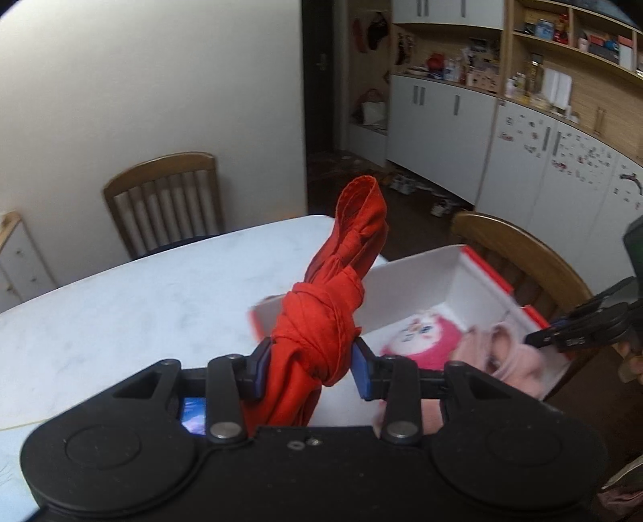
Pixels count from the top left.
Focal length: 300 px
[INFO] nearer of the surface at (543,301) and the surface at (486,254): The surface at (543,301)
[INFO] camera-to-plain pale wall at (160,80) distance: 80.5 centimeters
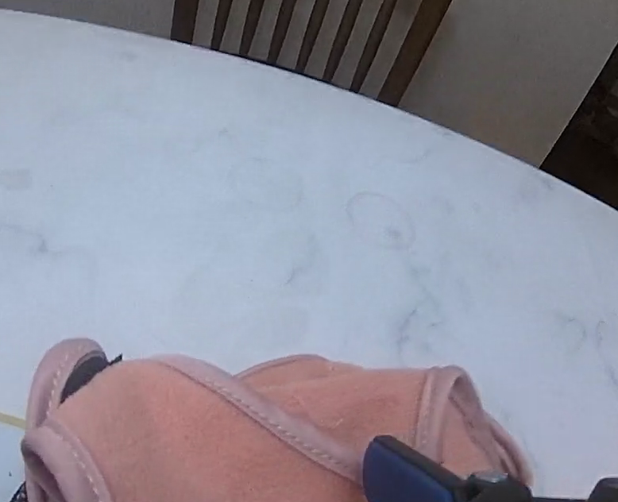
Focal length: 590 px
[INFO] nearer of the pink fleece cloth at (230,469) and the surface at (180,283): The pink fleece cloth at (230,469)
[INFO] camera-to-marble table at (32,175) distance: 29.6 centimeters
